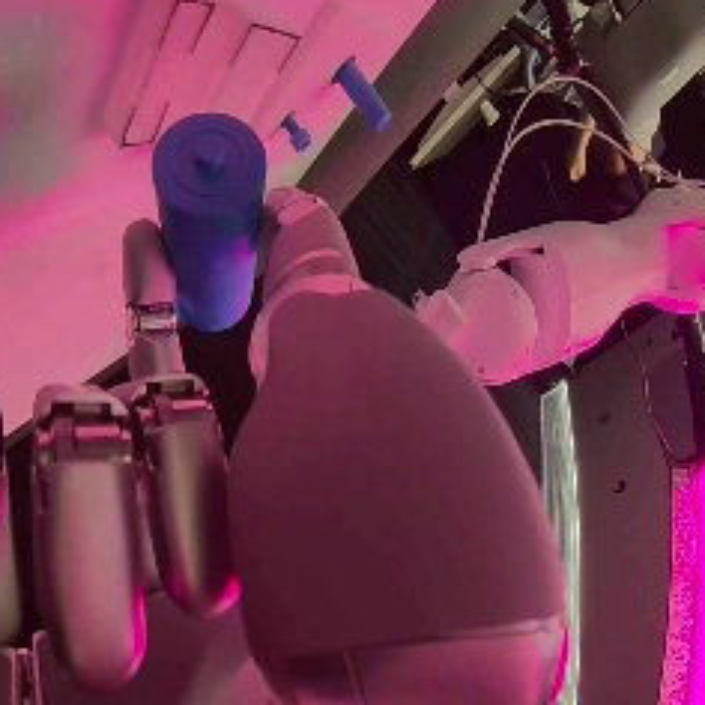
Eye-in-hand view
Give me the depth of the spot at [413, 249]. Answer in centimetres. 227.2
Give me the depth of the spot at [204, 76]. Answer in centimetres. 13.0
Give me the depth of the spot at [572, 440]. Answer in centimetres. 281.2
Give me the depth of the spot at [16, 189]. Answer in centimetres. 10.6
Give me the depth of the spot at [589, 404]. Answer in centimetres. 287.5
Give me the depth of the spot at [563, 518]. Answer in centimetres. 243.0
